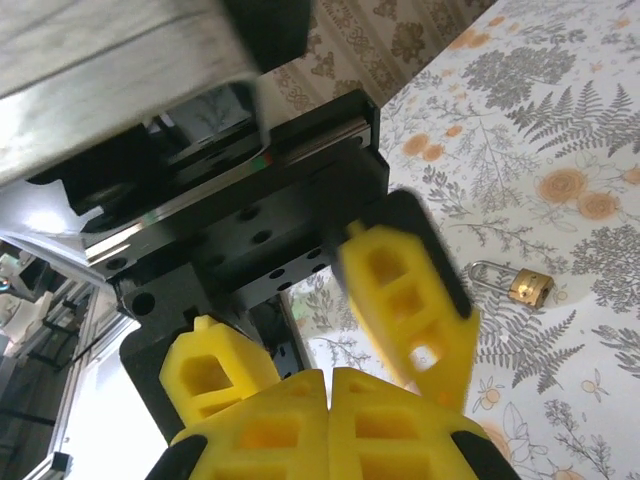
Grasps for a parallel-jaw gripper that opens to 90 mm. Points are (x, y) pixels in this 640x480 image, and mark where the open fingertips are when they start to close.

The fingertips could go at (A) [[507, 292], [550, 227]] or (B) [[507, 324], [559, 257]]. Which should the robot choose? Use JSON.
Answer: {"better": "B", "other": "finger_hits_object"}

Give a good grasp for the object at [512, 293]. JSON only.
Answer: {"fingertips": [[517, 314], [545, 265]]}

